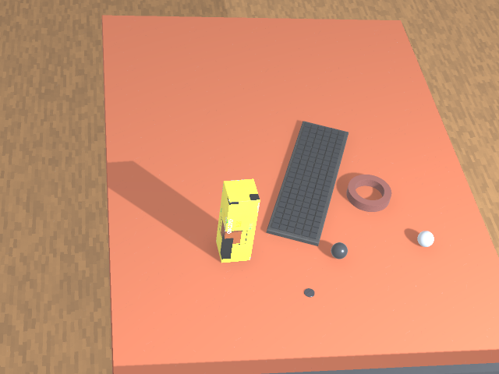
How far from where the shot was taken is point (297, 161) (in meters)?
2.459

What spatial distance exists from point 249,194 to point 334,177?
1.362 ft

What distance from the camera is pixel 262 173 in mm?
2438

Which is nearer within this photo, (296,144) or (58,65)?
(296,144)

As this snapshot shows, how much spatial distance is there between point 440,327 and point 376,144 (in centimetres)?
61.9

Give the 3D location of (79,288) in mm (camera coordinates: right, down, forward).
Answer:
(-537, 321, 2965)

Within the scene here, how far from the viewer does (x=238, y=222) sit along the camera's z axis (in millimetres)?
2116

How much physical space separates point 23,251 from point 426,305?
4.710ft

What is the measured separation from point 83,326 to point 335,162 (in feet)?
3.159

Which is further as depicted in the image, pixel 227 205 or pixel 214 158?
pixel 214 158

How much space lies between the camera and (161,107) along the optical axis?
258.0 centimetres

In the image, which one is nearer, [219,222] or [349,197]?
[219,222]

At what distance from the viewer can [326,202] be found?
7.768ft

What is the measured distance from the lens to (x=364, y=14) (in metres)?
4.252

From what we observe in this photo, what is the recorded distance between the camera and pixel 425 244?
229.0cm

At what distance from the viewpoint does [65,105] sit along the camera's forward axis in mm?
3583

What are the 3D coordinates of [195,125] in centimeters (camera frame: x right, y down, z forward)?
(-14.7, -16.8, 254.5)
